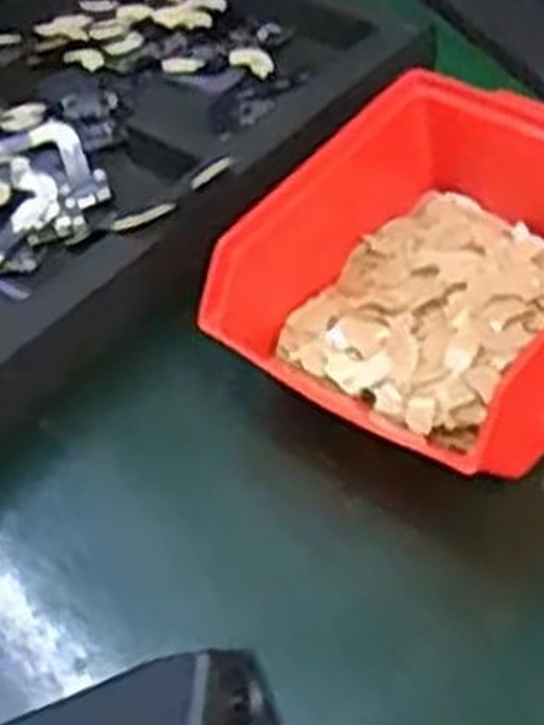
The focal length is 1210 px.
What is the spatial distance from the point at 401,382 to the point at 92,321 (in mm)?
119

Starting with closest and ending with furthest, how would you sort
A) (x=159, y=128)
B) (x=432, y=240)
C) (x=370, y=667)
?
(x=370, y=667)
(x=432, y=240)
(x=159, y=128)

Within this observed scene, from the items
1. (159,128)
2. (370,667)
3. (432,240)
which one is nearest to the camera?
(370,667)

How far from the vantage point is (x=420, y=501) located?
0.404 m

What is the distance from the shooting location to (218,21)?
1.944 ft

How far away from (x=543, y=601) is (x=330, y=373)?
0.108 meters

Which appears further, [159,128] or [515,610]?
[159,128]

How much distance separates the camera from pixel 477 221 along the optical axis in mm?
462

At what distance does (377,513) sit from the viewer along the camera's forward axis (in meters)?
0.403

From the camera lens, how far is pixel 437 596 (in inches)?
15.04

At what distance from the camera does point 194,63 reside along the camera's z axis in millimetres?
574

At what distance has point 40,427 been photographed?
442mm

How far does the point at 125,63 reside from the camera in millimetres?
581

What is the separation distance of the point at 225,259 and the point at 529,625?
0.513 ft

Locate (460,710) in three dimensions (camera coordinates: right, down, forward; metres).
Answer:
(0.056, 0.103, 0.355)

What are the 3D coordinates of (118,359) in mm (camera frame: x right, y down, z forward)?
(-57, -1, 451)

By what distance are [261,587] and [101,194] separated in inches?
8.02

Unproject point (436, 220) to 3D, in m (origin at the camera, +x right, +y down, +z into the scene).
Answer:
(0.063, -0.055, 0.466)

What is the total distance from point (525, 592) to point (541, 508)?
0.033 m

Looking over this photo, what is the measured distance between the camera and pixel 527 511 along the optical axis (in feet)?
1.304

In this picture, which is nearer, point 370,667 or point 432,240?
point 370,667

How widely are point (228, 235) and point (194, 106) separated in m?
0.161
